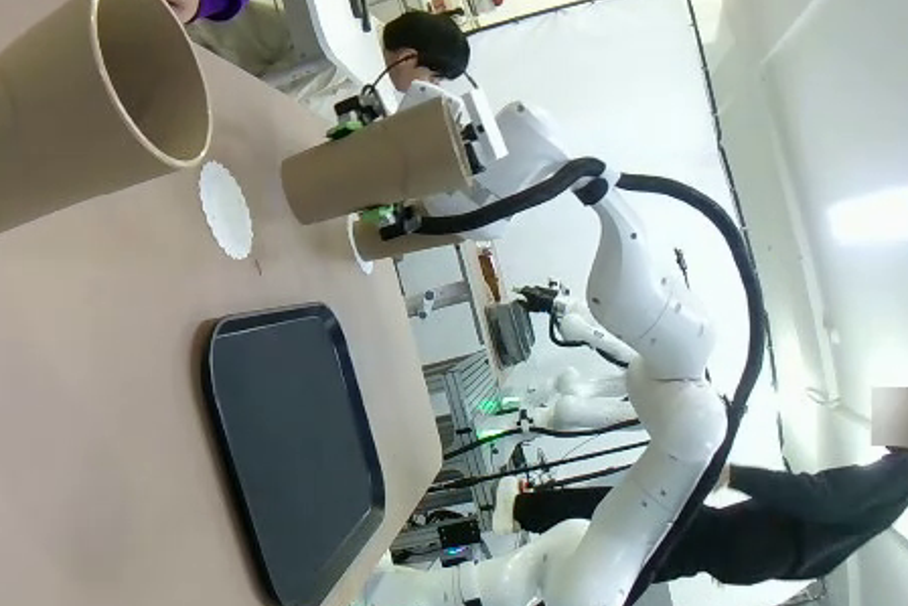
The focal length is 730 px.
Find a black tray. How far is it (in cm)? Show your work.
Pixel: (282, 394)
Endpoints: (259, 312), (336, 579)
Apparent size = √((336 - 259)² + (579 - 312)²) = 278 px
Physical size ≈ 26.2 cm
Depth = focal length · physical size / apparent size = 730 · 26.2 / 278 = 68.8 cm
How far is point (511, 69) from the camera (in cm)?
323.9
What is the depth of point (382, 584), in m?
1.113
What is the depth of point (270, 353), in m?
0.685
